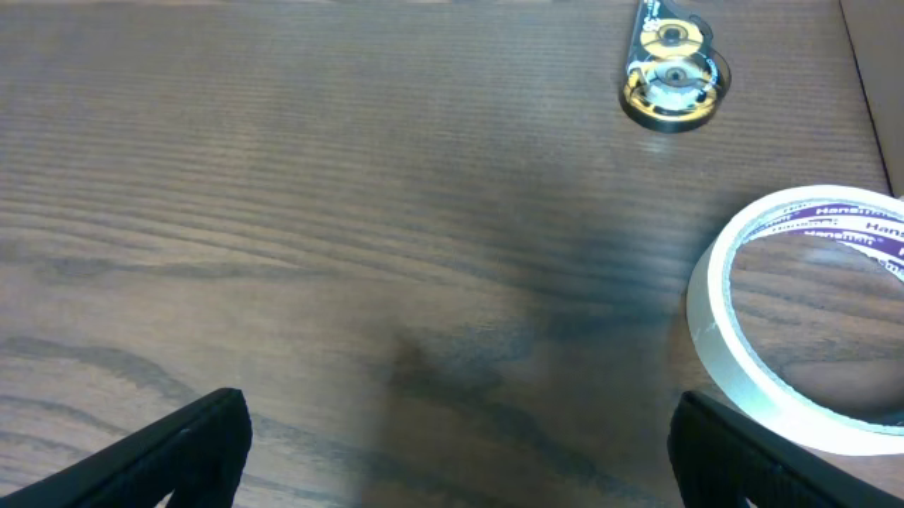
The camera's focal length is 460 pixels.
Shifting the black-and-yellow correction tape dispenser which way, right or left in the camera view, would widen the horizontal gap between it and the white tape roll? left
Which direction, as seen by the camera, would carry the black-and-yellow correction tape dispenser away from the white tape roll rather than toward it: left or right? left
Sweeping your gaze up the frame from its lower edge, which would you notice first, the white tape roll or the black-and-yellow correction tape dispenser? the white tape roll
